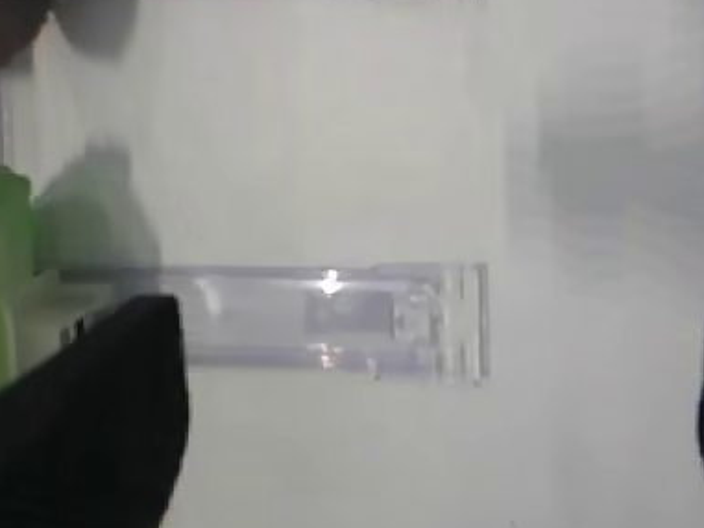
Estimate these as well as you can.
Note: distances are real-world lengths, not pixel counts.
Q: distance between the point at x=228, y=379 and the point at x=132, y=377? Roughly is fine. 0.22 m
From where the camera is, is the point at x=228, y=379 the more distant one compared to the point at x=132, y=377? yes
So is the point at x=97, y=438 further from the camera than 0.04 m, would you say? yes
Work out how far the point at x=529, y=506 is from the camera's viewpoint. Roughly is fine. 0.31 m
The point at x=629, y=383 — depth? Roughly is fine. 0.29 m
